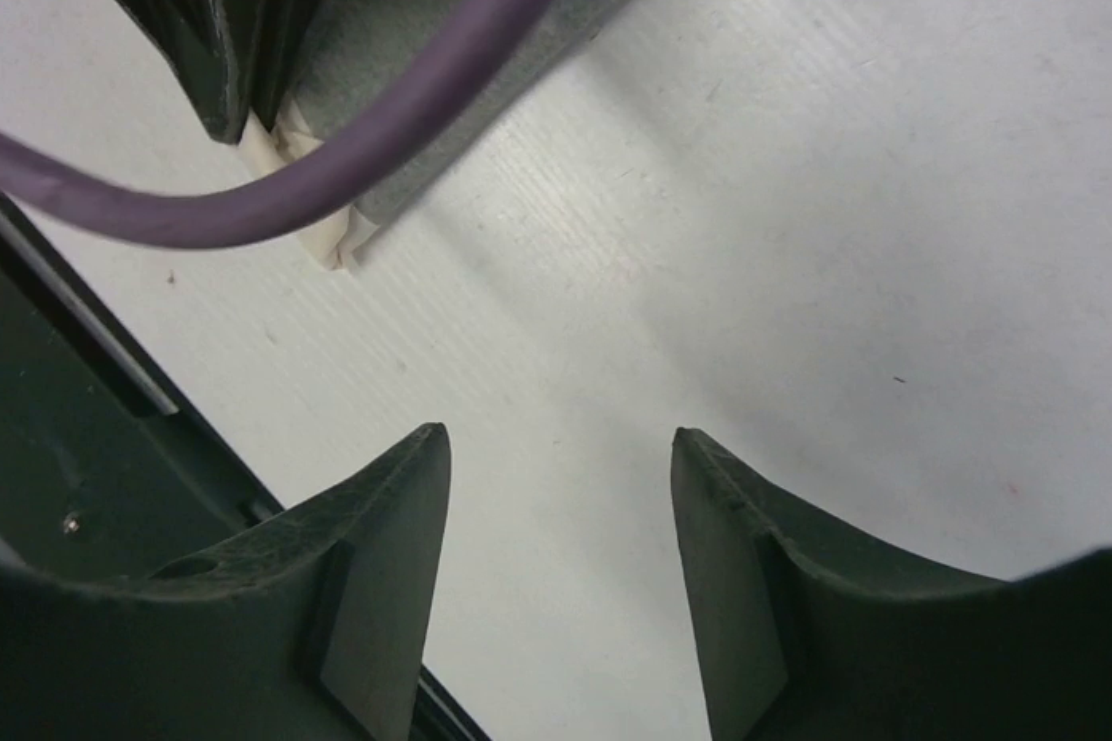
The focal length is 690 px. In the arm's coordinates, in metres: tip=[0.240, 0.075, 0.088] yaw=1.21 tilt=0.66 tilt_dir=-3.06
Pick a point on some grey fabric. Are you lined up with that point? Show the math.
Grey fabric: at (381, 11)
Where the gripper would land if lowered vertically: (642, 345)
Error right in the picture ~ -0.086 m
Error up in the picture ~ 0.103 m
Picture right, in the arm's axes = (cos(yaw), sin(yaw)) = (cos(1.21), sin(1.21)) = (0.353, 0.936)
Picture up, in the arm's axes = (-sin(yaw), cos(yaw)) = (-0.936, 0.353)
Move = error right * picture right + error up * picture up = -0.086 * (0.353, 0.936) + 0.103 * (-0.936, 0.353) = (-0.127, -0.044) m
Target = tip + move = (0.240, 0.075) + (-0.127, -0.044) = (0.113, 0.031) m
Distance to move = sqrt((-0.127)**2 + (-0.044)**2) = 0.134 m
Lined up (within 0.02 m)? 0.134 >= 0.02, so no
